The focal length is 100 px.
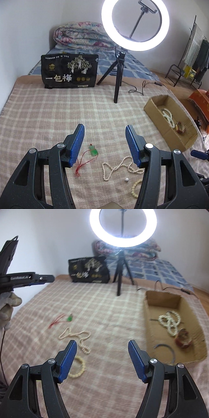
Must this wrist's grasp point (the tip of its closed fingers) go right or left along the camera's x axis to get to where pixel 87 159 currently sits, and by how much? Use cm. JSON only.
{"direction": "left", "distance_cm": 4.4}

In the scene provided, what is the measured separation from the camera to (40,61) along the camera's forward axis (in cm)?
61.9

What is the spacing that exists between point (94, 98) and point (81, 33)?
0.820 m

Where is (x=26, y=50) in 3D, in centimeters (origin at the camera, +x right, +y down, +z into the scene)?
(-45.6, -31.2, 37.7)

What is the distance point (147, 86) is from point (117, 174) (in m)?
0.512

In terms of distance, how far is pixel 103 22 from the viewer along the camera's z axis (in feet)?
0.732

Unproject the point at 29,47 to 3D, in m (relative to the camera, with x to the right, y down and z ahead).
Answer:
(-0.462, -0.344, 0.395)

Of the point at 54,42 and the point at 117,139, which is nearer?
the point at 117,139

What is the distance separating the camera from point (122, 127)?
0.319 metres

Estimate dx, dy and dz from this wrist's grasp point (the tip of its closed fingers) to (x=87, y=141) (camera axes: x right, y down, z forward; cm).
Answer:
(-4.7, 7.3, 12.7)

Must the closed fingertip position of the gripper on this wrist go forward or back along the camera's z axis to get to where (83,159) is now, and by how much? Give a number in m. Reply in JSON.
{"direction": "forward", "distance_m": 0.089}

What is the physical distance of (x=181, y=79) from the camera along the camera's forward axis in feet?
6.318

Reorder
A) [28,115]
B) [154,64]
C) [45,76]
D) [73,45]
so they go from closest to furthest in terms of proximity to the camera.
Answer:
[28,115] → [45,76] → [73,45] → [154,64]

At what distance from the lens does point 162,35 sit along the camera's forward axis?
261mm

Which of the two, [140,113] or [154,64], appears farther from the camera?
[154,64]

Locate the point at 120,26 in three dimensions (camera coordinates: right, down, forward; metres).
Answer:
(0.247, -1.177, 1.147)

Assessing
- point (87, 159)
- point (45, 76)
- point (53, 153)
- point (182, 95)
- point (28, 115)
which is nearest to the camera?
point (53, 153)

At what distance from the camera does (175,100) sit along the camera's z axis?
1.729ft

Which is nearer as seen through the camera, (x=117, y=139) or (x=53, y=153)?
(x=53, y=153)

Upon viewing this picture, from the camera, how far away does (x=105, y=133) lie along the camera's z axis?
29.2 centimetres

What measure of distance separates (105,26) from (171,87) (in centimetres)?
174.2

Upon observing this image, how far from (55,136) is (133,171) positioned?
9.18 inches

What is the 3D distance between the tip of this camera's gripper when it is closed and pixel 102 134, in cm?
16.6

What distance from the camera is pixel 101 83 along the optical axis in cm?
48.2

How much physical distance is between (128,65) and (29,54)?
0.794 metres

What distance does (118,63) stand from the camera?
0.359 meters

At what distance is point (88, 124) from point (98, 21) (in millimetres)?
1402
